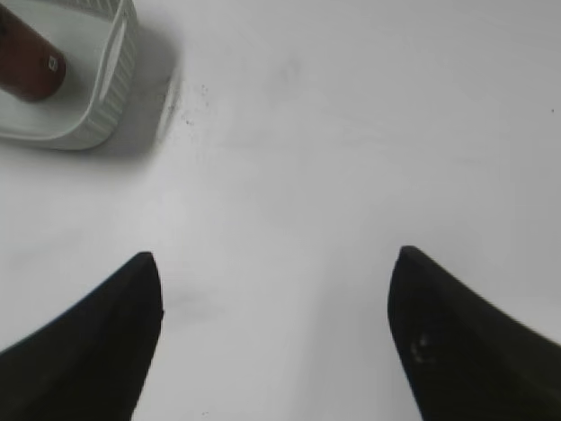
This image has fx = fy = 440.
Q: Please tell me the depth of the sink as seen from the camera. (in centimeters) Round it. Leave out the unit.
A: Can't see any sink
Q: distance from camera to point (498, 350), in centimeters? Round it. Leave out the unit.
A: 7
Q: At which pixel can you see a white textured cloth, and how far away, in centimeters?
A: No white textured cloth in view
